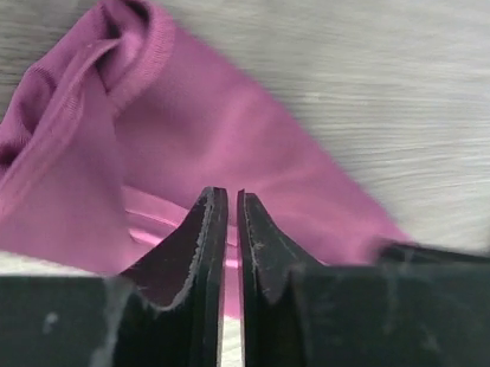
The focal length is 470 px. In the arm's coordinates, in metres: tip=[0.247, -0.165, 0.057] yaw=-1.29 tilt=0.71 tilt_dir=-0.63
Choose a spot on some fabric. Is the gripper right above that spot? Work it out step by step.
Fabric: pixel (133, 117)
Going straight down, the gripper lands at: (180, 157)
Error right in the image ≈ -0.018 m
Error up in the image ≈ 0.021 m
Image right, in the arm's axes = (cos(yaw), sin(yaw)) = (cos(-1.29), sin(-1.29)) = (0.277, -0.961)
Image up, in the arm's axes = (-sin(yaw), cos(yaw)) = (0.961, 0.277)
Move = error right × image right + error up × image up = -0.018 × (0.277, -0.961) + 0.021 × (0.961, 0.277) = (0.015, 0.023) m
New position = tip + move = (0.247, -0.165) + (0.015, 0.023) = (0.262, -0.142) m
Length of the move = √(0.015² + 0.023²) = 0.027 m
Lined up (within 0.02 m)? 0.027 ≥ 0.02, so no
